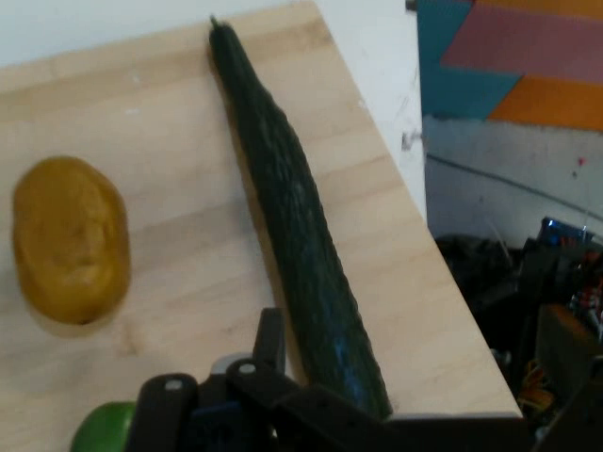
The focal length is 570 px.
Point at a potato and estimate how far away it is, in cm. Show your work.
Pixel: (71, 241)
Edges: (65, 157), (76, 324)
Span in pixels = √((76 - 65)² + (324 - 157)²) = 167 px
Physical span ≈ 8.9 cm
Depth = focal length × physical span / span in pixels = 570 × 8.9 / 167 = 30.4 cm
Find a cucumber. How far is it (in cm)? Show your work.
Pixel: (301, 255)
Edges: (267, 228), (323, 209)
Span in pixels = √((323 - 267)² + (228 - 209)²) = 59 px
Physical span ≈ 3.5 cm
Depth = focal length × physical span / span in pixels = 570 × 3.5 / 59 = 33.8 cm
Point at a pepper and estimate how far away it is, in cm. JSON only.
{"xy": [99, 429], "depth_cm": 25.4}
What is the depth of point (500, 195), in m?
1.045
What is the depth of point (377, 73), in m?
0.423
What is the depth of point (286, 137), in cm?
34.4
